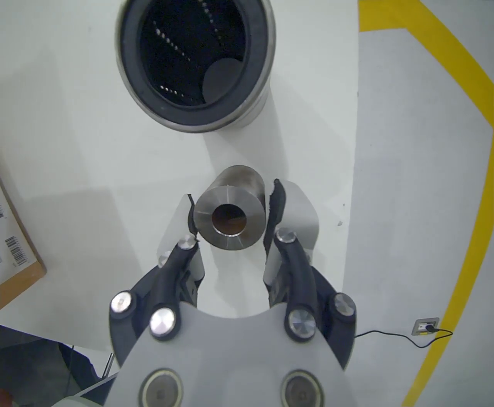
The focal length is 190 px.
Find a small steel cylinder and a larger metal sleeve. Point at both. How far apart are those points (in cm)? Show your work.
Small steel cylinder: at (229, 219), depth ≈ 9.6 cm
Larger metal sleeve: at (195, 62), depth ≈ 9.5 cm
Offset in the image plane ≈ 8.5 cm
Depth offset = 9.6 − 9.5 = 0.1 cm
Straight-line distance = √(offset in the image plane² + depth offset²) = √(8.5² + 0.1²) = 8.5 cm
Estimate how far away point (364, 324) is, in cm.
90.0
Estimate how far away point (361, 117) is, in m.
0.622
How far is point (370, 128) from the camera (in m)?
0.628
